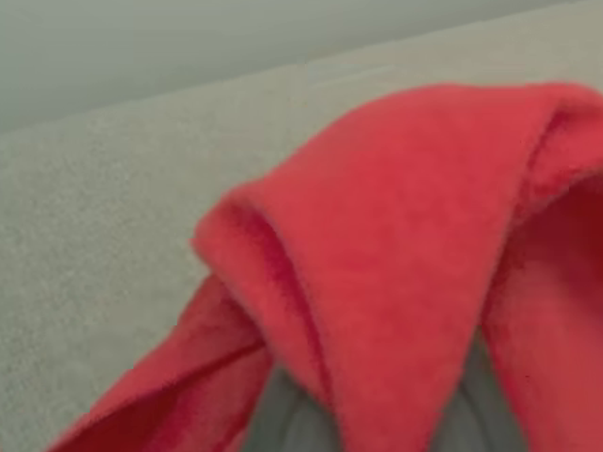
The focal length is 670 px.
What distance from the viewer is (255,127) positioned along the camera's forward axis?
1.184 ft

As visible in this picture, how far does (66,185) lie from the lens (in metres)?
0.330

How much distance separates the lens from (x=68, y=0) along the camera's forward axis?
0.588 m

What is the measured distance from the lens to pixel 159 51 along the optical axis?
0.662 metres

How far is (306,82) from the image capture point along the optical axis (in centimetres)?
40.4

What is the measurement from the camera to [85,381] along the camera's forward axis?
23.1cm

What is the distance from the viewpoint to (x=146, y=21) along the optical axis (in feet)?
2.085

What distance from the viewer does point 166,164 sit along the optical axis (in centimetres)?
34.0

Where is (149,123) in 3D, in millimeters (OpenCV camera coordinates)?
(-83, -57, 376)

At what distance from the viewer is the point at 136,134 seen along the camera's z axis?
1.207 ft

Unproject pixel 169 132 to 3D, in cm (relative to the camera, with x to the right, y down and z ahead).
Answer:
(-7.0, -5.0, 36.5)
